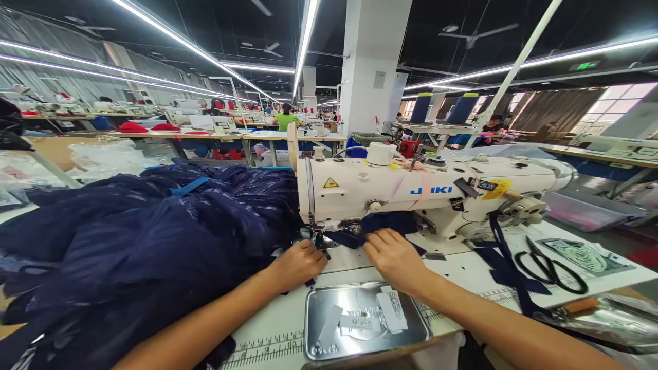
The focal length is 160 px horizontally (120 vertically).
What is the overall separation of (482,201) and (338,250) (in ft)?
0.97

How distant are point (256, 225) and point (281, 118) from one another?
2920mm

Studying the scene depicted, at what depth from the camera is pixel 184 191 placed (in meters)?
0.31

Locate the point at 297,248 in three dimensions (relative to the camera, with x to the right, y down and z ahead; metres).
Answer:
(-0.065, 0.138, 0.269)

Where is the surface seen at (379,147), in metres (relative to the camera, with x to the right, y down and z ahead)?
(0.063, -0.074, 0.244)

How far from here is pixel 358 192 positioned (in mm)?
220

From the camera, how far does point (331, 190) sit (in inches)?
8.30

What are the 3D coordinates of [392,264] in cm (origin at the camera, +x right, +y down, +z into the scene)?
(7.5, 14.4, 22.2)

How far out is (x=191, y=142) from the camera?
73.73 inches

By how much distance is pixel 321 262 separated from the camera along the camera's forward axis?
27.4cm

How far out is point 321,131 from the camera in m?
1.88

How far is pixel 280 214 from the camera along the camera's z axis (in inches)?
13.80

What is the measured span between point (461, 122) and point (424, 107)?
157mm

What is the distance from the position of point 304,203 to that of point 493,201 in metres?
0.32

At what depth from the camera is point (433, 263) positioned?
0.33m

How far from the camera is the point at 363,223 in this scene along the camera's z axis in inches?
15.77
